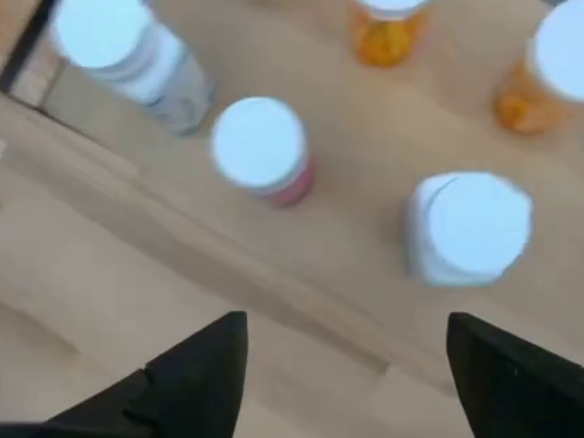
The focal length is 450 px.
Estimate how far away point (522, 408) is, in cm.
7.6
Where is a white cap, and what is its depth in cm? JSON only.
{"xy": [260, 143], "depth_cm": 18.4}
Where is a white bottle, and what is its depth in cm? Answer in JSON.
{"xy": [468, 221], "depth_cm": 17.5}
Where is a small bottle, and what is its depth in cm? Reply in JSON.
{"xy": [581, 62], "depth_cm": 18.3}
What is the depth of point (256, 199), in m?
0.269
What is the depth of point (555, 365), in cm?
7.6
